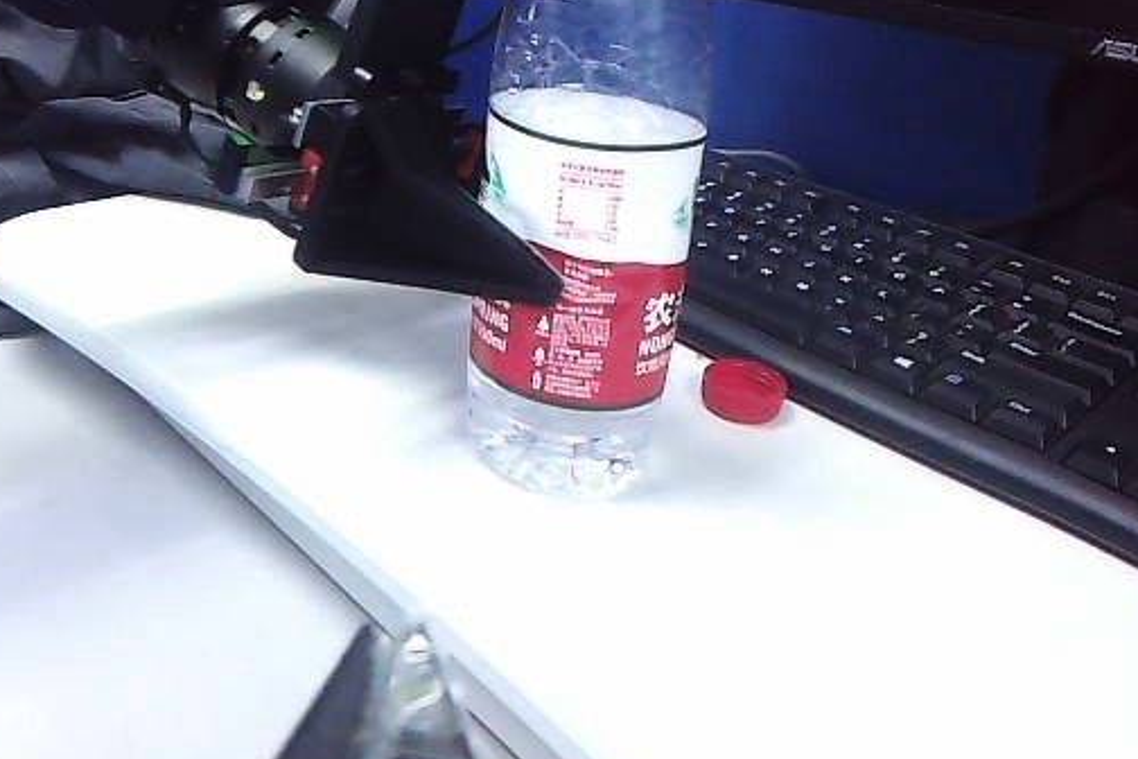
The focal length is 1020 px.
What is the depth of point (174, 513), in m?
0.404
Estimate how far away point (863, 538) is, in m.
0.340
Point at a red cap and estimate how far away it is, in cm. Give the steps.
Pixel: (743, 391)
Edges: (703, 385), (786, 397)
Apparent size = sqrt((786 - 703)^2 + (397 - 385)^2) = 84 px
True size: about 3.2 cm
Distance = focal length * true size / apparent size = 1020 * 3.2 / 84 = 38.9 cm
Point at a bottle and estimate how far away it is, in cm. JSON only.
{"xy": [599, 150], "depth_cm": 29.8}
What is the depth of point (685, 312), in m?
0.465
